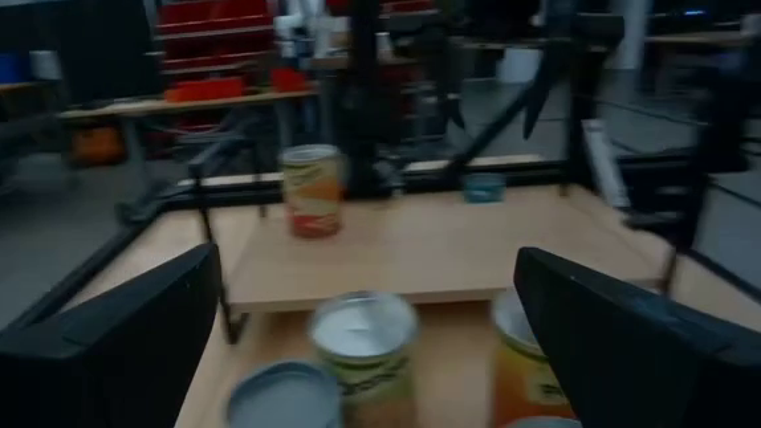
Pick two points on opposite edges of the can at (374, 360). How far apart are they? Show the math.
Physical span ≈ 5.1 cm
Endpoints: (324, 360), (410, 360)
Span in pixels = 410 − 324 = 86 px
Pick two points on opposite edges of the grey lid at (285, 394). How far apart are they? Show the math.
Physical span ≈ 6.1 cm
Endpoints: (231, 394), (338, 394)
Span in pixels = 338 − 231 = 107 px
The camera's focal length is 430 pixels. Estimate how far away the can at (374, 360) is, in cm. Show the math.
Depth = focal length × physical span / span in pixels = 430 × 5.1 / 86 = 25.5 cm
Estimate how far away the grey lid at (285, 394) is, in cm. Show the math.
Depth = focal length × physical span / span in pixels = 430 × 6.1 / 107 = 24.5 cm
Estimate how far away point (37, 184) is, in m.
4.18
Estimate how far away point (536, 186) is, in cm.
72.6
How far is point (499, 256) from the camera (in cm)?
43.9
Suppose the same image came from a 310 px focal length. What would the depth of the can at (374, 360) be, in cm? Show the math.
Depth = focal length × physical span / span in pixels = 310 × 5.1 / 86 = 18.4 cm
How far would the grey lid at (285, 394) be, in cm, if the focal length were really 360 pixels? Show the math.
Depth = focal length × physical span / span in pixels = 360 × 6.1 / 107 = 20.5 cm
